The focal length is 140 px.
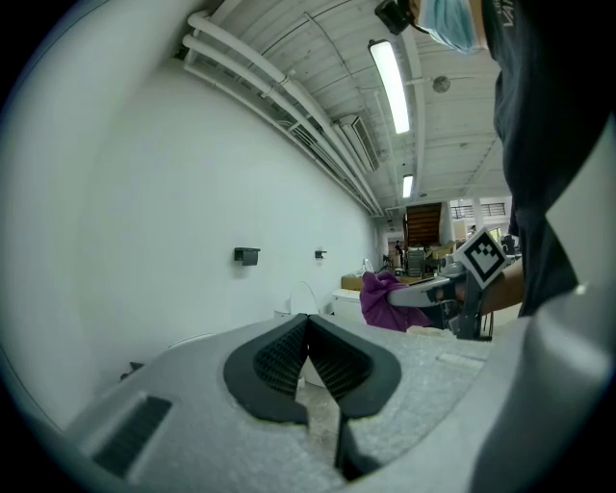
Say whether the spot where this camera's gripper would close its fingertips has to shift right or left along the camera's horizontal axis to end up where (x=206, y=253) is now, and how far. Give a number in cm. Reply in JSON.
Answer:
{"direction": "left", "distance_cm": 69.5}

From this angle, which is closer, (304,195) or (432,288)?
(432,288)

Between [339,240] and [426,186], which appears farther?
[426,186]

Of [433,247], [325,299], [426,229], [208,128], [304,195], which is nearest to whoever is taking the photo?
[208,128]

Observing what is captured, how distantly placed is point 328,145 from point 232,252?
69.68 inches

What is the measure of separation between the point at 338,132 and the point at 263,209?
1.408m

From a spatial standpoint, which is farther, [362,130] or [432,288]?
[362,130]

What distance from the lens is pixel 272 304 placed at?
1.310m

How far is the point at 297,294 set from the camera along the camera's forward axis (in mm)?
1148

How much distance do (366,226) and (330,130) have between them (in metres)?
3.301

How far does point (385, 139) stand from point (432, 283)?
8.720ft

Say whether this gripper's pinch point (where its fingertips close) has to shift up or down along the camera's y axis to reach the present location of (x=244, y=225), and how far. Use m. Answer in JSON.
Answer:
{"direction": "up", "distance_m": 0.203}

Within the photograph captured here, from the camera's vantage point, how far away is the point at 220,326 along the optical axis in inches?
35.23

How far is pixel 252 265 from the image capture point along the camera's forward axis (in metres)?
1.076

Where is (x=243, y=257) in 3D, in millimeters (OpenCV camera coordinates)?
(-468, 99, 1007)

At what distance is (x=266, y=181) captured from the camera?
1.327 m

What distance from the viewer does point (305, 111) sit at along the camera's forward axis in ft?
4.092

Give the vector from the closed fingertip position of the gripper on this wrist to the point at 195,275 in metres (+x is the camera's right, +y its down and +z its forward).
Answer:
(-0.735, 0.155, 0.696)

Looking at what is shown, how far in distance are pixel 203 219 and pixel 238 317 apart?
0.783 m

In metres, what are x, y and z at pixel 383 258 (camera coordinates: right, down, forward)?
(3.012, 0.574, 5.372)

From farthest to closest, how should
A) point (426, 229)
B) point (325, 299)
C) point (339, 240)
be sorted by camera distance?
point (426, 229), point (339, 240), point (325, 299)

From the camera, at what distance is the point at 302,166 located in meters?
1.816

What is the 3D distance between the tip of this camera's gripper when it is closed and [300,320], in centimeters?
1.7

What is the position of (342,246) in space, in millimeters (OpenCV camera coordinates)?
(653, 55, 2690)

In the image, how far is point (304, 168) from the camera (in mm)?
1855

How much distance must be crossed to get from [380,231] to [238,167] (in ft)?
17.979

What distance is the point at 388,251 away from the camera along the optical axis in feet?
17.859
